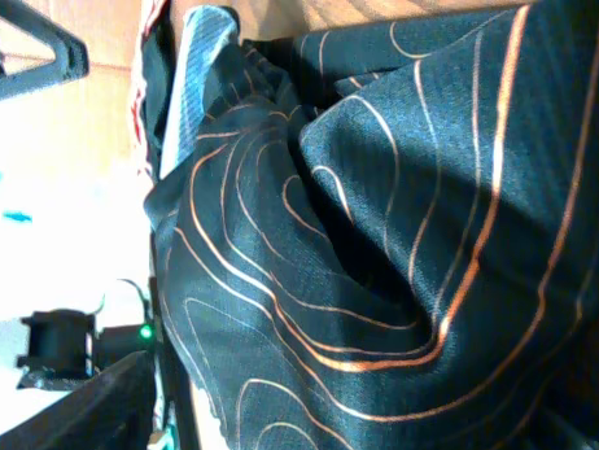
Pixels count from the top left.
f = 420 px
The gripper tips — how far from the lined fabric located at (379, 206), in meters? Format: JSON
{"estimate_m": 0.044}

